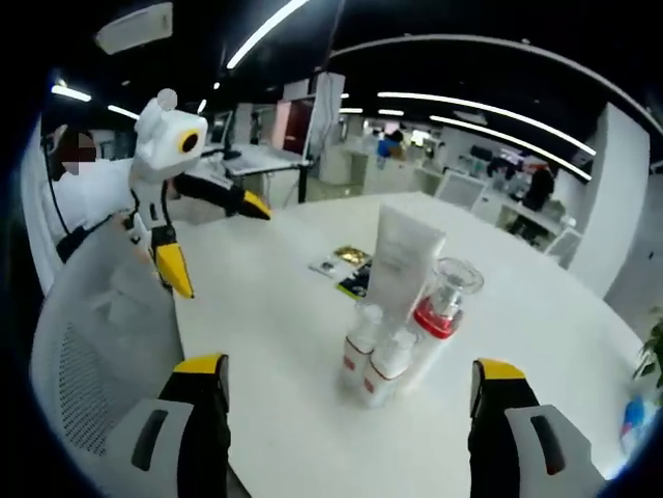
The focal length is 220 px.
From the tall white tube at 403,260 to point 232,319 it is 25.2cm.
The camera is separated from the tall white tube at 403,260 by 17.7cm.
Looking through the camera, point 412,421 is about 18.8cm away.
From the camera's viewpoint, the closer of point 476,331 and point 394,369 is point 394,369.
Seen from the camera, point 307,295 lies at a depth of 35.0cm.
